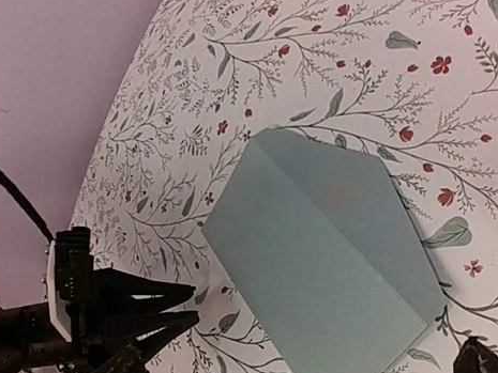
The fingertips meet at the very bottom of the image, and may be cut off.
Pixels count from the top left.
| sideways offset of the sheet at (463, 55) from fingertips | 123 millimetres to the right |
| TCP vertical move in camera frame for the sheet | up |
